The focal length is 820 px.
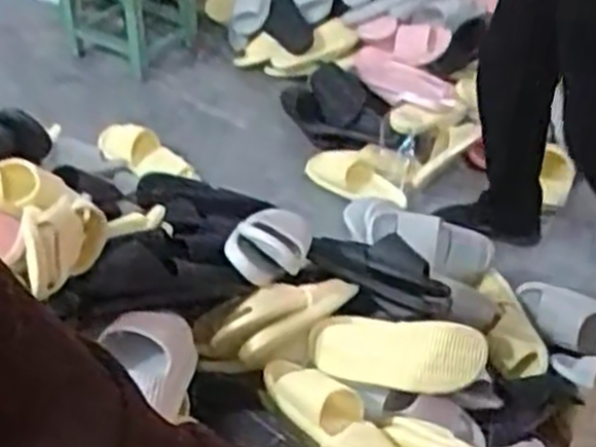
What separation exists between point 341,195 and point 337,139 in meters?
0.166

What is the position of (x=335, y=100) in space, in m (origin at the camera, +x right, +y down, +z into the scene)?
(0.092, -0.298, 2.015)

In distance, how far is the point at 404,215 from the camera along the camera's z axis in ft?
4.984

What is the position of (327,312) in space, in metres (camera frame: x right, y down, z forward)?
(0.046, 0.140, 1.278)

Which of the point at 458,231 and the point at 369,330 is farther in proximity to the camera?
the point at 458,231

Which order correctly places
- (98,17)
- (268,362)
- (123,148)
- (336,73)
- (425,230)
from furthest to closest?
(98,17) → (336,73) → (123,148) → (425,230) → (268,362)

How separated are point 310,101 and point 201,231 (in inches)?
26.57

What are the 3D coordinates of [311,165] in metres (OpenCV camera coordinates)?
(0.034, -0.135, 1.946)

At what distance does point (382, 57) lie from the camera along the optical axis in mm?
2159

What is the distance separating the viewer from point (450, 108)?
1.951 metres

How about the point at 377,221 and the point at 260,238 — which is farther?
the point at 377,221

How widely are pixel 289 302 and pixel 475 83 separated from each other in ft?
3.086

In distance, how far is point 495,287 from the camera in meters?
1.526

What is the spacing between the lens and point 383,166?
6.216ft

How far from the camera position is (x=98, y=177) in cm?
171.4

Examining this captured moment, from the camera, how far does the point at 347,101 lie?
2.007 meters

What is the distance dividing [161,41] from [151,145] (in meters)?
0.604

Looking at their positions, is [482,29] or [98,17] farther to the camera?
[98,17]

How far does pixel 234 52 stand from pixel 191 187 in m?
0.755

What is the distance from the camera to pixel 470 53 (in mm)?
2003

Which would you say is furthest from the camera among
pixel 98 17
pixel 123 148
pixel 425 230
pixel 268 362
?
pixel 98 17

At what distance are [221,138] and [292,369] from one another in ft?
3.284

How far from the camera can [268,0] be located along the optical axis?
2354 millimetres
